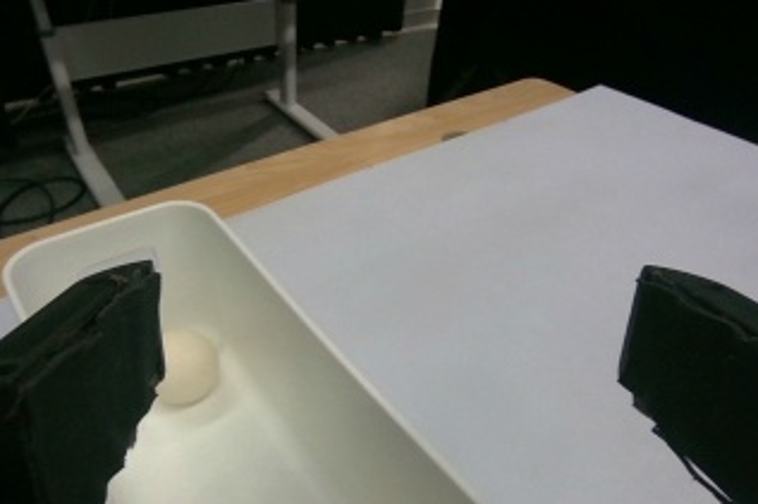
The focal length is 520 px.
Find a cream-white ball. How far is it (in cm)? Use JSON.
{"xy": [187, 383], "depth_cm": 28.2}
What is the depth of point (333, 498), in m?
0.249
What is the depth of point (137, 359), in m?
0.083
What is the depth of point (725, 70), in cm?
86.9
